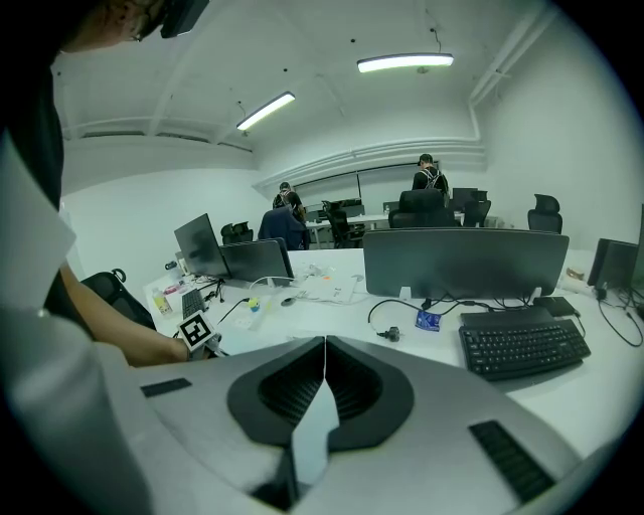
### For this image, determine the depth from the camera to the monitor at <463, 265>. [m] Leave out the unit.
0.385

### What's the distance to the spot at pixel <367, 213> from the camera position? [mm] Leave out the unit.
3588

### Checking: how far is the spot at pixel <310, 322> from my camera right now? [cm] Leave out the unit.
50.8

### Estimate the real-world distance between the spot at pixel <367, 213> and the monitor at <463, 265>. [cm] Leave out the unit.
347.4

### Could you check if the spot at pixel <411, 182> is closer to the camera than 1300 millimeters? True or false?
false

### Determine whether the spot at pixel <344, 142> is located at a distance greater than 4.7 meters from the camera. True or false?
false

